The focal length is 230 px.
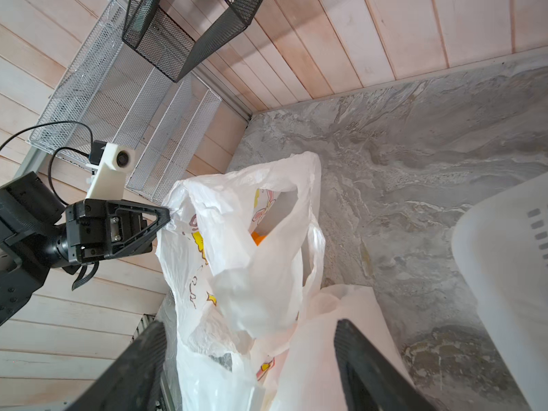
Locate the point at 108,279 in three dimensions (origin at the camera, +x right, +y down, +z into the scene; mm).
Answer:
(-489, 204, 633)

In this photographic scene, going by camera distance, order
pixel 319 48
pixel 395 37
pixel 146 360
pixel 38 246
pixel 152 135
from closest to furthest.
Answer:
pixel 146 360, pixel 38 246, pixel 395 37, pixel 319 48, pixel 152 135

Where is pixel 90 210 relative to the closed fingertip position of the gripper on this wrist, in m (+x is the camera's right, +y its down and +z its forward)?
(-0.199, -0.044, 0.145)

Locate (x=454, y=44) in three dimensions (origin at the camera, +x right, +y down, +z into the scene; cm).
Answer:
(26.4, -22.1, 36.3)

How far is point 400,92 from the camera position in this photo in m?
0.40

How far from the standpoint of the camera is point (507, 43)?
336 millimetres

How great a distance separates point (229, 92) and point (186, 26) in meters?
0.21

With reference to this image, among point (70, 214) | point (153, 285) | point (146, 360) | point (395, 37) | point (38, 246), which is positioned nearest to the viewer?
point (146, 360)

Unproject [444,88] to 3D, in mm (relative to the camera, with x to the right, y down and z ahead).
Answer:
(243, -157, 355)

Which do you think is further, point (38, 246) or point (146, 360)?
point (38, 246)

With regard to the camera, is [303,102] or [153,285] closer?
[303,102]

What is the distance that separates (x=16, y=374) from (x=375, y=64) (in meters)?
1.08

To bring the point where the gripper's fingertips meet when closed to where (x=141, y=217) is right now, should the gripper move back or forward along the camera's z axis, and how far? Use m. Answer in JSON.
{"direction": "forward", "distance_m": 0.188}

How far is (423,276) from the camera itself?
28.3 centimetres

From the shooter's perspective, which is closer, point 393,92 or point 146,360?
point 146,360

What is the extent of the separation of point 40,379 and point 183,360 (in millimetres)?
727

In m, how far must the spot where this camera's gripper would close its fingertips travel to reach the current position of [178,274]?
0.20

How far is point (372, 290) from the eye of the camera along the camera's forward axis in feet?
1.00

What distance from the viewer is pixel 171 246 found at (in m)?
0.27

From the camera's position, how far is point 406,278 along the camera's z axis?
29.4cm

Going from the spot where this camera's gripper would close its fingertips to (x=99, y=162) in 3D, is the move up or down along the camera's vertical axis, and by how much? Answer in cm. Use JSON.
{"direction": "up", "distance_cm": 10.0}

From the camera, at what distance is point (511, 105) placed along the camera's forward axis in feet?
0.96

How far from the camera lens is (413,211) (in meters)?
0.32

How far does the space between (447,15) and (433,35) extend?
0.089ft

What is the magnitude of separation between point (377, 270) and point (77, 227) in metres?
0.37

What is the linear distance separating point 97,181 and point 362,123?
0.43 meters

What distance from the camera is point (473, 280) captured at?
0.17 m
